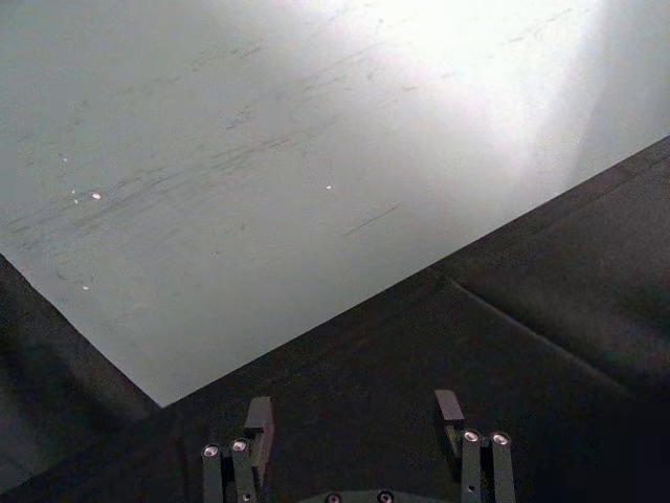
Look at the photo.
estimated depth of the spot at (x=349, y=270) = 752 millimeters
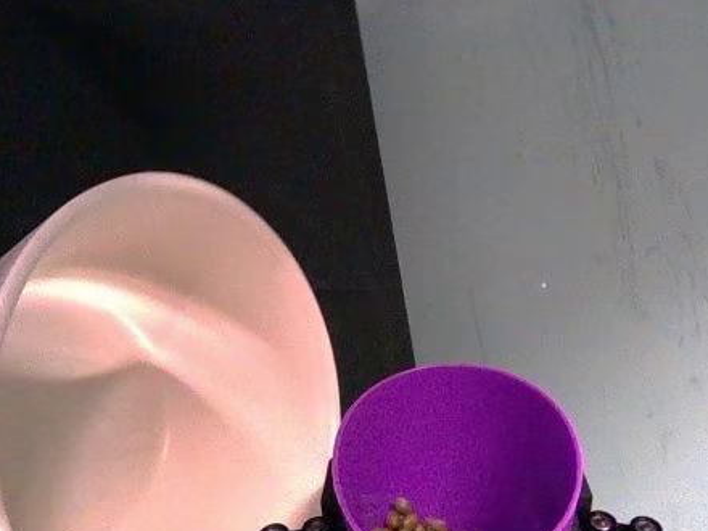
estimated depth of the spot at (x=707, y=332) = 633 millimeters
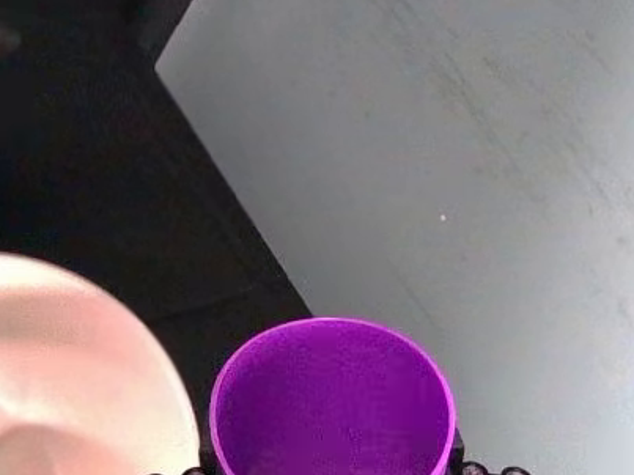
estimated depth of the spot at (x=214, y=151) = 887 millimeters
